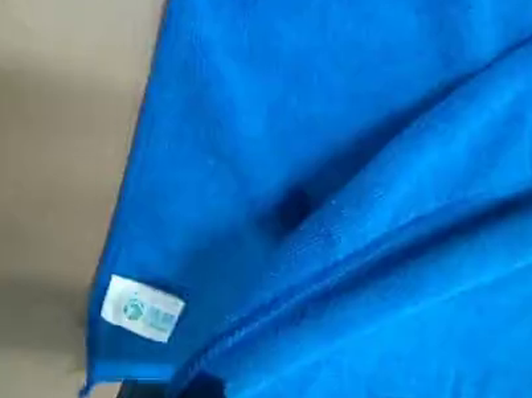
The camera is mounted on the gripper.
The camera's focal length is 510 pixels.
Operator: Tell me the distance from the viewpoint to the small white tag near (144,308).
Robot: ~0.23 m
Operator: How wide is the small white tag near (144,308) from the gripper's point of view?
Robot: ~0.02 m
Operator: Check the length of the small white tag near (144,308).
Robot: ~0.04 m
